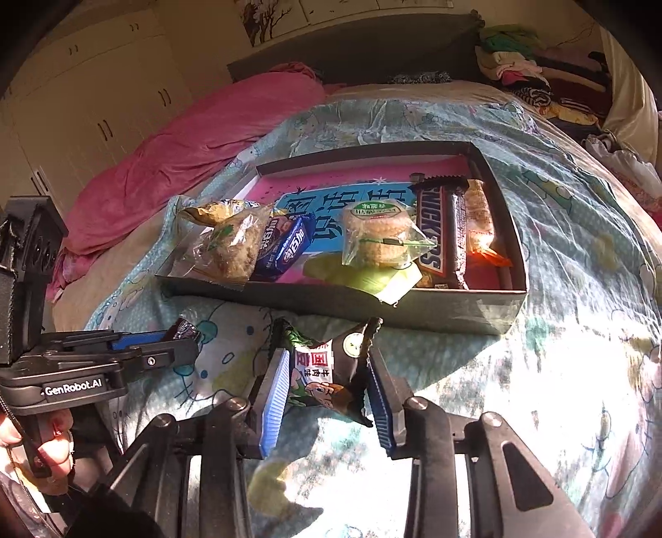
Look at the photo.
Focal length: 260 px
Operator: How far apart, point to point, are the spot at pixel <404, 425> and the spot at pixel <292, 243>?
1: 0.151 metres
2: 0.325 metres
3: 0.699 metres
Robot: 1
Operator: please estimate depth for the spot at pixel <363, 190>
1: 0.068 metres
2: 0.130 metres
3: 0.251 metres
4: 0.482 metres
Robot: 3
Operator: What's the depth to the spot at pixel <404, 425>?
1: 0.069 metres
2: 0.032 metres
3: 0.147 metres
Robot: 1
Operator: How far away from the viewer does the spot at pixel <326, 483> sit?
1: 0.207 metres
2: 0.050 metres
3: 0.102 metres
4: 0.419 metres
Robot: 3
